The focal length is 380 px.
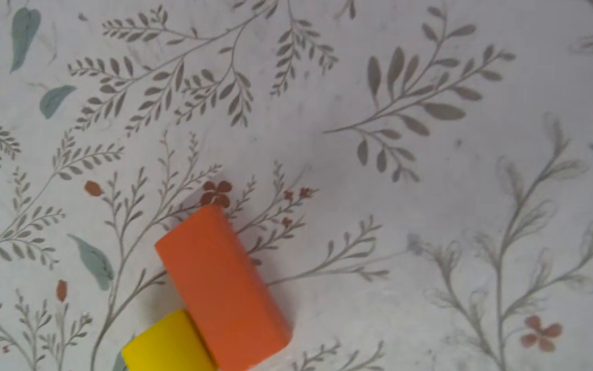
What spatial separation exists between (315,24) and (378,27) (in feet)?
0.080

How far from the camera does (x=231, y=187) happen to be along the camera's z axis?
162 millimetres

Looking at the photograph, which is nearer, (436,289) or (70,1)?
(436,289)

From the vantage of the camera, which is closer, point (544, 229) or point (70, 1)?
point (544, 229)

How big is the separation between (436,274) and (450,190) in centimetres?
2.9

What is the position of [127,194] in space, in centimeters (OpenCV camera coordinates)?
(-8.0, 0.4, 17.0)

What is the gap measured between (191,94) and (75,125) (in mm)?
64

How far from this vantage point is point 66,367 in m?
0.168

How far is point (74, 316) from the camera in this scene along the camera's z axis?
0.169 metres

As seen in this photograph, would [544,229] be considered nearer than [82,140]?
Yes

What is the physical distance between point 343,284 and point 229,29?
0.111m

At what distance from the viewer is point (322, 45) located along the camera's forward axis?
16.1 cm

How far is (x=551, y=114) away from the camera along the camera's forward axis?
0.147 meters

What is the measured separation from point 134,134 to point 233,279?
8.2cm

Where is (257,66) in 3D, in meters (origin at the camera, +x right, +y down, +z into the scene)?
(-0.018, -0.047, 0.164)

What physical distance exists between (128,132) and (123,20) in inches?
1.97

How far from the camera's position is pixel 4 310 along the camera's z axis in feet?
0.577

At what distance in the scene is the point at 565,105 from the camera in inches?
5.78

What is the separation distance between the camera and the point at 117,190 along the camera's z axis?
0.171 meters

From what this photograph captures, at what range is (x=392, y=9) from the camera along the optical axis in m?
0.158

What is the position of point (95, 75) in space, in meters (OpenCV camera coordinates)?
(-0.098, -0.050, 0.177)
